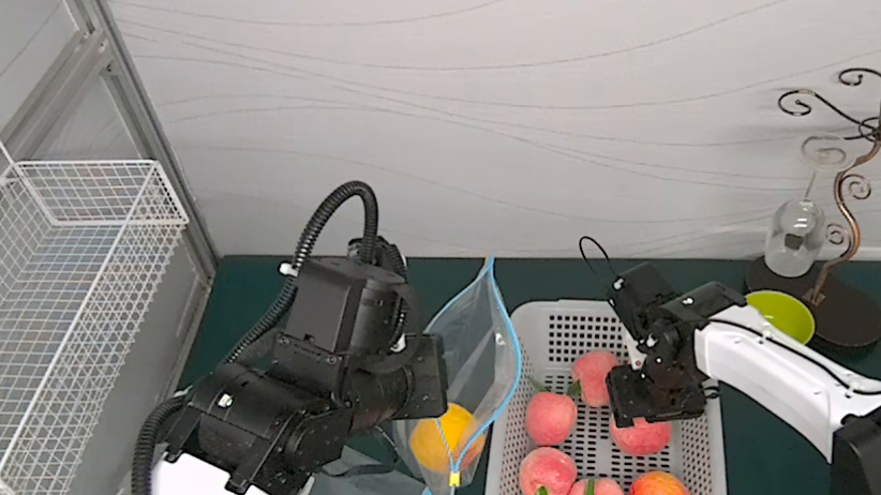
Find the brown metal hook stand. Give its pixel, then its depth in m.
(841, 309), 1.149 m
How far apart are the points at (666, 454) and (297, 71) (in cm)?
68.9
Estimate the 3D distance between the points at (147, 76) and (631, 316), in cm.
70.6
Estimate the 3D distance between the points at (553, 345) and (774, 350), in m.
0.453
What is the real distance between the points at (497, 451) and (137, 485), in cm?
50.4
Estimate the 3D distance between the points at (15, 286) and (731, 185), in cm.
91.9
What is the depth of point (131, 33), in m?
0.967
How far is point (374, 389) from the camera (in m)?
0.559
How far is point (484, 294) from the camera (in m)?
0.772
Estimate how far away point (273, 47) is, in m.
0.991
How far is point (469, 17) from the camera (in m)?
0.954
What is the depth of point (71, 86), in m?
0.870
